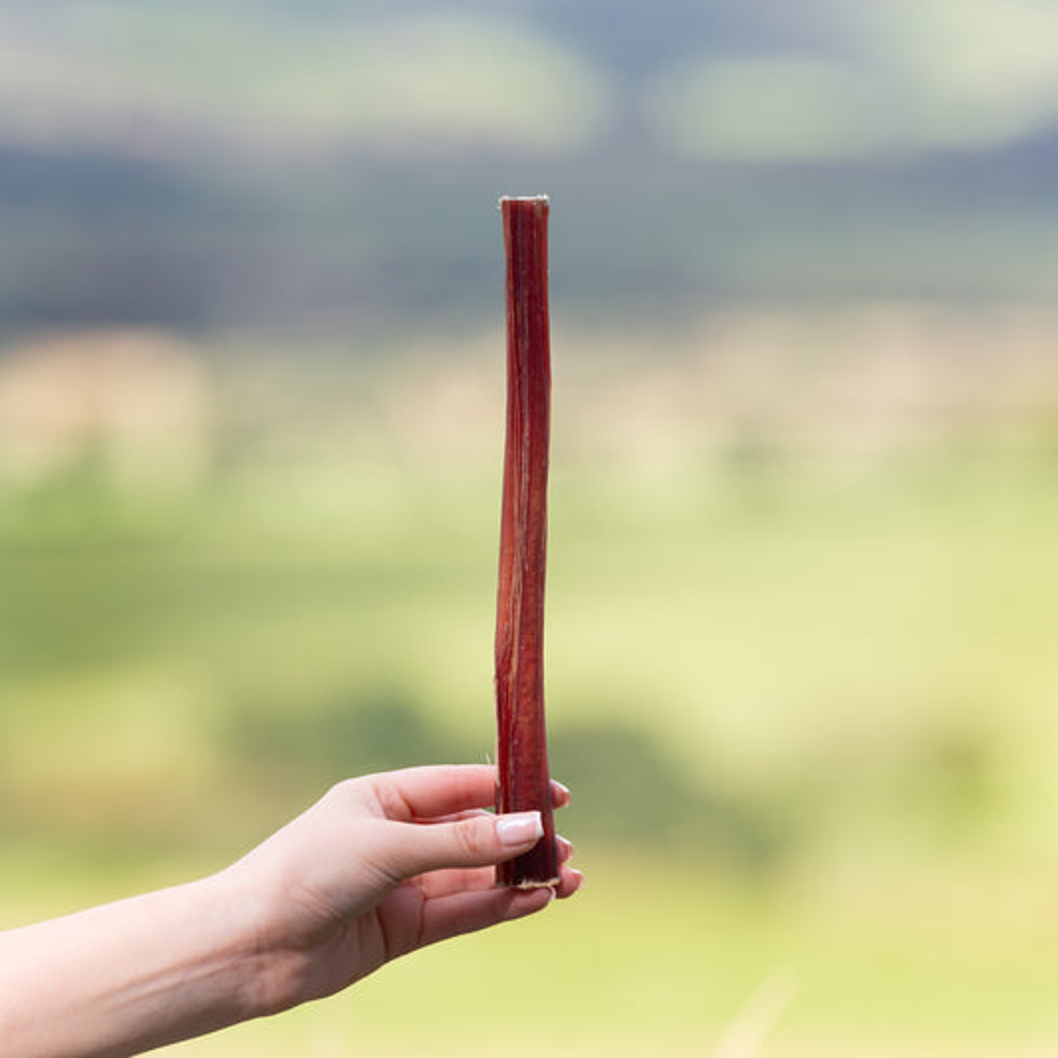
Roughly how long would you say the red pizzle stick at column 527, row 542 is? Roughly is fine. Judging from the image, the red pizzle stick at column 527, row 542 is about 290 mm long.
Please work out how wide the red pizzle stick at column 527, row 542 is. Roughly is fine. The red pizzle stick at column 527, row 542 measures 18 mm across.
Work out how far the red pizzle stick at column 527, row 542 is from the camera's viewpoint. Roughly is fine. In this image, the depth of the red pizzle stick at column 527, row 542 is roughly 911 mm.
